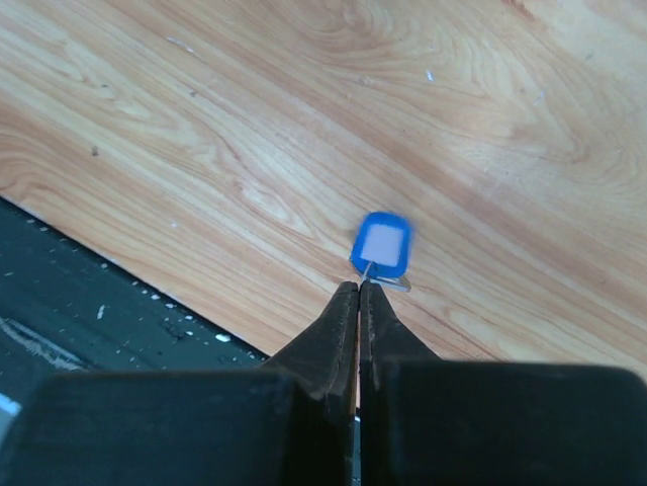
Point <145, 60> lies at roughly 0.204 m from the camera.
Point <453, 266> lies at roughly 0.199 m from the camera.
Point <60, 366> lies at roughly 0.260 m from the camera.
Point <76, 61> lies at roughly 0.211 m from the camera.
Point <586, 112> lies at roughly 0.167 m from the camera.
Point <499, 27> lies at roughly 0.166 m from the camera.
